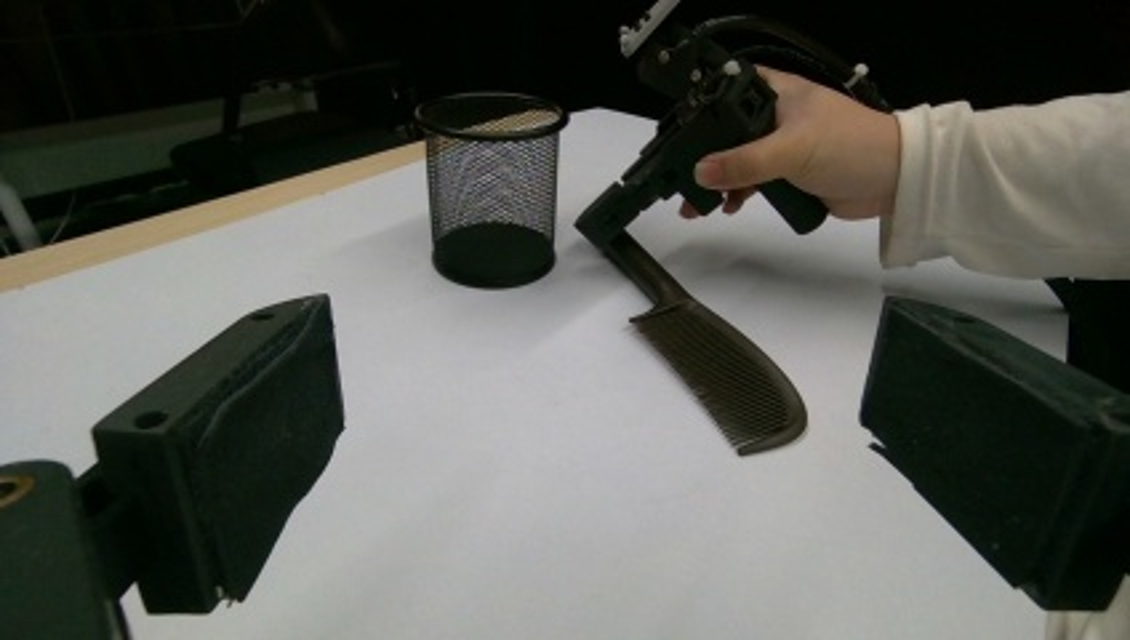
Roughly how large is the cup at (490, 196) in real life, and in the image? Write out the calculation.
Physical size ≈ 12.5 cm
Opposite edges: (490, 94), (490, 286)
Apparent size = 286 - 94 = 192 px
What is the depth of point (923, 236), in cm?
32.4
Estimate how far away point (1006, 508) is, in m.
0.073
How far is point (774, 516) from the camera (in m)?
0.236
